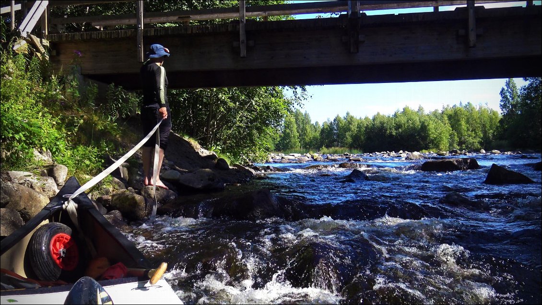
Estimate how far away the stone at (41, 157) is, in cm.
704.9
